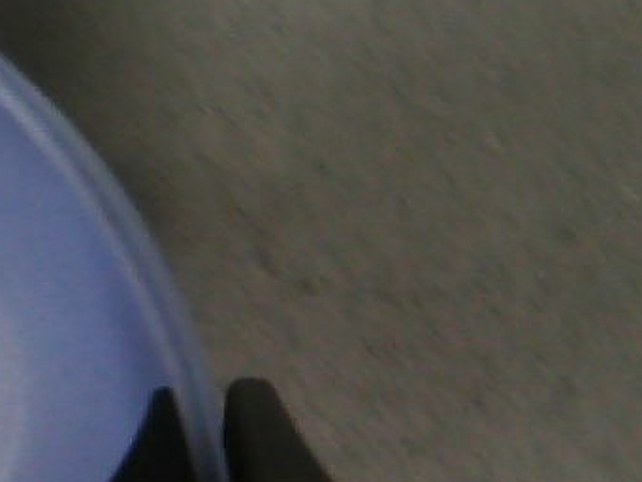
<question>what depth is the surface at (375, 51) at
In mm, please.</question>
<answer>I'd estimate 385mm.</answer>
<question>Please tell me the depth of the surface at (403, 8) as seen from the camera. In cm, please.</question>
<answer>Roughly 39.3cm.</answer>
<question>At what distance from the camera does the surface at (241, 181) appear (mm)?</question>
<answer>361mm.</answer>
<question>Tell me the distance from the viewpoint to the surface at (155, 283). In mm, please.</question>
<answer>Approximately 133mm.</answer>
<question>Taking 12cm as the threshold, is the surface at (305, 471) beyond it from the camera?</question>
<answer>No.</answer>
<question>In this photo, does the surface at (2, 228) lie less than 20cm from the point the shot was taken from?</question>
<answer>Yes.</answer>
